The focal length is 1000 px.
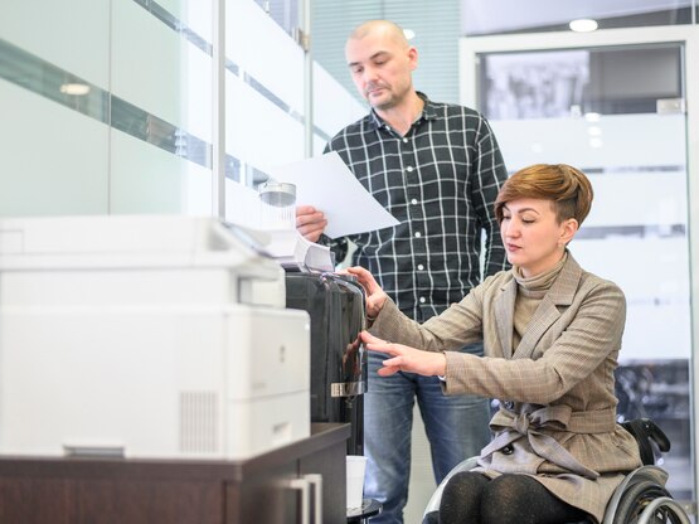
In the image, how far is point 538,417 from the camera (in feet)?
7.02

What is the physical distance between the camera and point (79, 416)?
1425 millimetres

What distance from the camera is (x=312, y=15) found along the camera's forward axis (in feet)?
13.8

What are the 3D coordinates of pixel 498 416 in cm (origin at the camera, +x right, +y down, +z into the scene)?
(33, 35, 224)

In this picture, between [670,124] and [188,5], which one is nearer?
[188,5]

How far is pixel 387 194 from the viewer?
9.62 feet

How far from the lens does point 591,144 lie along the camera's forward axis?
4.27 metres

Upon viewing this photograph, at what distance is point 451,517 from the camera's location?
80.3 inches

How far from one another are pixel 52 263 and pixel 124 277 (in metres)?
0.11

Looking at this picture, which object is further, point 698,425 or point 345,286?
point 698,425

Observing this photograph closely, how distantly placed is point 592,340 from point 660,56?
247 cm

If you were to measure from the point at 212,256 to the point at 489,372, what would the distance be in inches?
33.0

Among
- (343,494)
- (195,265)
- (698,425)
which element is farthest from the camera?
(698,425)

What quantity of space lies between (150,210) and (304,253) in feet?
1.54

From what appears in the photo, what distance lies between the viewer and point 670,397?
4178 mm

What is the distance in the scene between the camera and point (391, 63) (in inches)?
113

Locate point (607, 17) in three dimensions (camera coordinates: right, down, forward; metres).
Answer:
(1.09, -1.04, 4.22)

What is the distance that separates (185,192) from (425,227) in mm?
717

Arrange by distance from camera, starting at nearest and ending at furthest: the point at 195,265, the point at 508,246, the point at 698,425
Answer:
the point at 195,265 < the point at 508,246 < the point at 698,425

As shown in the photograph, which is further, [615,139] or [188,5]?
[615,139]

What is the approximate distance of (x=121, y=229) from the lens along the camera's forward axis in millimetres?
1431

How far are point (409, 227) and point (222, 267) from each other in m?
1.54

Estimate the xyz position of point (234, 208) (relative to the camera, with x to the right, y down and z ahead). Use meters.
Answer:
(-0.34, -0.16, 2.92)
